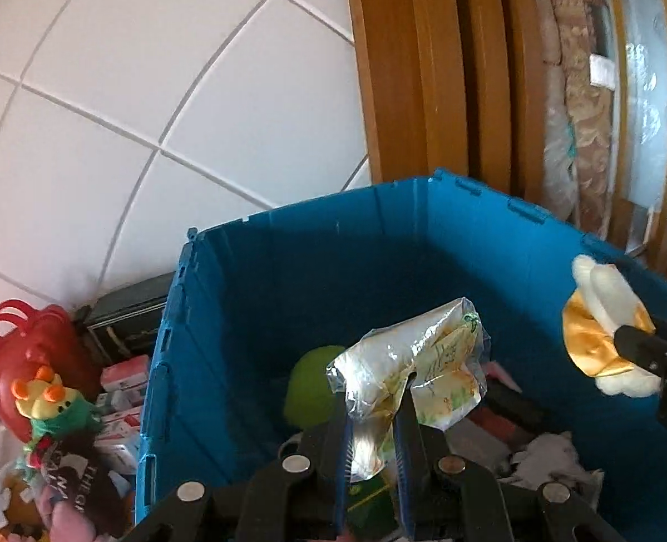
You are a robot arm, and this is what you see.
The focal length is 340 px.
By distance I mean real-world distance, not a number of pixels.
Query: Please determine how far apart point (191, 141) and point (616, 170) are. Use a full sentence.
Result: The estimated distance from point (616, 170) to point (191, 141) is 126.1 centimeters.
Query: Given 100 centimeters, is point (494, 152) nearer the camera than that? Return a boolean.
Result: True
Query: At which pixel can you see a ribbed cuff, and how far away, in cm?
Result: I don't see any ribbed cuff in this image.
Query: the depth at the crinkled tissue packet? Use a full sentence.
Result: The camera sees the crinkled tissue packet at a depth of 12.3 centimeters.
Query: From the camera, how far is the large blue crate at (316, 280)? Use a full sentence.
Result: From the lens, the large blue crate at (316, 280) is about 53.8 centimeters away.
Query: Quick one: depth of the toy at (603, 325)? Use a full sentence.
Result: Seen from the camera, the toy at (603, 325) lies at a depth of 14.0 centimeters.
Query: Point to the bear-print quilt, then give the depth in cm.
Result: I'd need a view that shows the bear-print quilt, and this one doesn't.
